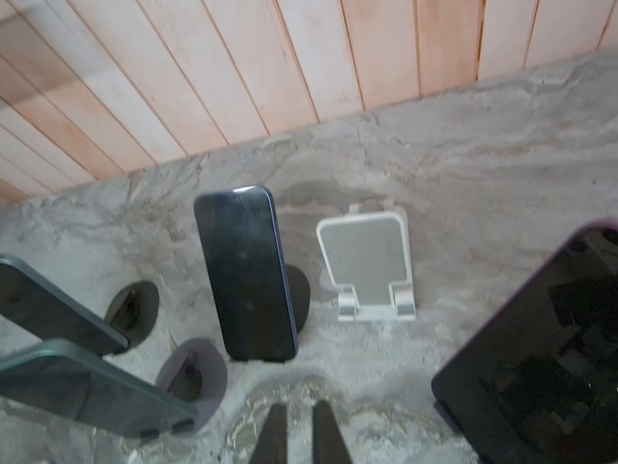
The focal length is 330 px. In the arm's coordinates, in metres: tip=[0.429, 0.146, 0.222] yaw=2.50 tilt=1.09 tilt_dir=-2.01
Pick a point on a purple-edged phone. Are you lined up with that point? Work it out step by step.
Purple-edged phone: pixel (616, 361)
Where the gripper would land if lowered straight down: (391, 447)
Offset right in the picture ≈ 0.111 m
Offset up in the picture ≈ 0.022 m
Picture right, in the arm's axes = (cos(yaw), sin(yaw)) = (cos(2.50), sin(2.50)) = (-0.801, 0.598)
Picture up, in the arm's axes = (-sin(yaw), cos(yaw)) = (-0.598, -0.801)
Move = offset right · picture right + offset up · picture up = 0.111 · (-0.801, 0.598) + 0.022 · (-0.598, -0.801) = (-0.102, 0.049) m
New position = tip + move = (0.429, 0.146) + (-0.102, 0.049) = (0.327, 0.195) m
Length of the move = √((-0.102)² + 0.049²) = 0.113 m
Lined up (within 0.02 m)? 0.113 ≥ 0.02, so no
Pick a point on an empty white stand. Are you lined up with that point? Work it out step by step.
Empty white stand: pixel (365, 265)
Where the gripper would land if lowered straight down: (391, 447)
Offset right in the picture ≈ 0.005 m, after correcting for the viewing angle (in raw pixels, the point is left of the landing spot)
Offset up in the picture ≈ 0.116 m
Picture right, in the arm's axes = (cos(yaw), sin(yaw)) = (cos(2.50), sin(2.50)) = (-0.801, 0.598)
Picture up, in the arm's axes = (-sin(yaw), cos(yaw)) = (-0.598, -0.801)
Move = offset right · picture right + offset up · picture up = 0.005 · (-0.801, 0.598) + 0.116 · (-0.598, -0.801) = (-0.073, -0.090) m
New position = tip + move = (0.429, 0.146) + (-0.073, -0.090) = (0.356, 0.056) m
Length of the move = √((-0.073)² + (-0.090)²) = 0.116 m
Lined up (within 0.02 m)? 0.116 ≥ 0.02, so no
